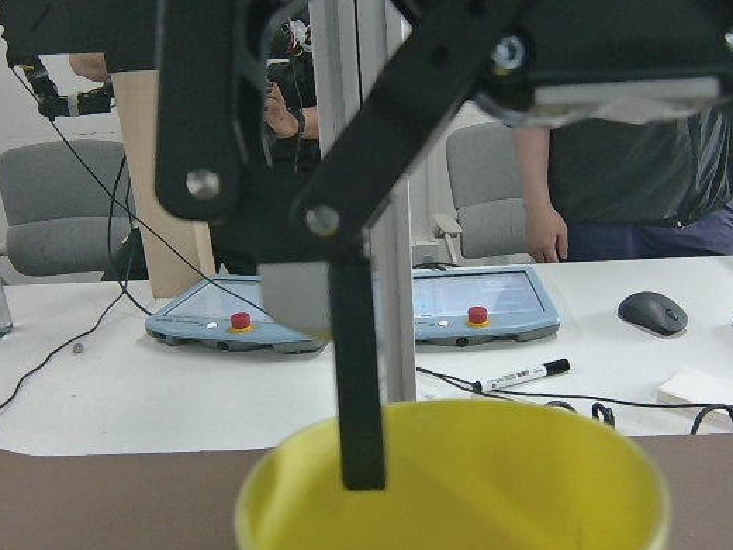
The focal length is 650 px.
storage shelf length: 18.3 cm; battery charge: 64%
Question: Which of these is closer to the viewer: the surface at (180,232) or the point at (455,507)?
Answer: The point at (455,507).

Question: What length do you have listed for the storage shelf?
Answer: 18.3 cm

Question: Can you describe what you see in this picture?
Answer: Black gripper parts hang over a yellow round container, with a white table behind holding light-blue tablet-like panels with red buttons, a marker and a computer mouse, and people and grey chairs in the background.

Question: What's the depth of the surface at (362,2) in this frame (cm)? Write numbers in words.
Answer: Forty-three centimetres.

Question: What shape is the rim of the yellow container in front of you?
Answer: Its rim is round.

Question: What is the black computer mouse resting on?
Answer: The white table.

